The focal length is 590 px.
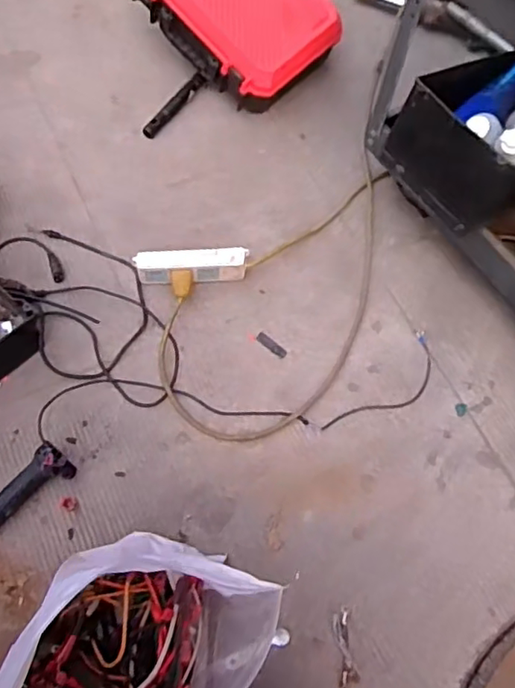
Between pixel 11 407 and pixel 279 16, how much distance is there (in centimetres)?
80.9

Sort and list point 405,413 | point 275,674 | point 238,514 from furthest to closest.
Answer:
point 405,413 > point 238,514 > point 275,674

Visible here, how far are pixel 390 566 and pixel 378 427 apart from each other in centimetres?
19.6

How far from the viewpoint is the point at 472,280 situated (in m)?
1.00

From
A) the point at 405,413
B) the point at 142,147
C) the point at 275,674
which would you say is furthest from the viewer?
the point at 142,147

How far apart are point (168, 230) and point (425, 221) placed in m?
0.44

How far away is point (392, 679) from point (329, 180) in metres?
0.79

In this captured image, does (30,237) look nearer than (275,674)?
No

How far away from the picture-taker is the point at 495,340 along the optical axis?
95.4 centimetres

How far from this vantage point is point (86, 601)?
0.70m

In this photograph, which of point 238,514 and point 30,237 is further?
point 30,237

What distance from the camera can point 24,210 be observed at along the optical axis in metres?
1.03

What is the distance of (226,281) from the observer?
0.96 m

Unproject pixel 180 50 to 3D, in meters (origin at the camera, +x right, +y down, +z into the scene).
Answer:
(-0.146, -0.555, 1.146)

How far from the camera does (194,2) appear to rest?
107.3 cm

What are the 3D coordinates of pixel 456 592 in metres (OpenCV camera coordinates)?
(0.262, 0.326, 0.773)

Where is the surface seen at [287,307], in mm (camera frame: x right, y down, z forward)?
(48, -59, 960)

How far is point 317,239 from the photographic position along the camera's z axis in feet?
3.35

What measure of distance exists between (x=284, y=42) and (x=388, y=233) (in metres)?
0.39

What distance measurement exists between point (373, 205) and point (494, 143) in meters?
0.30

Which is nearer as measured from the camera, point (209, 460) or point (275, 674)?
point (275, 674)

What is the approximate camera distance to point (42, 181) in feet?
3.51

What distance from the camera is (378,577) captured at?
77.7 centimetres
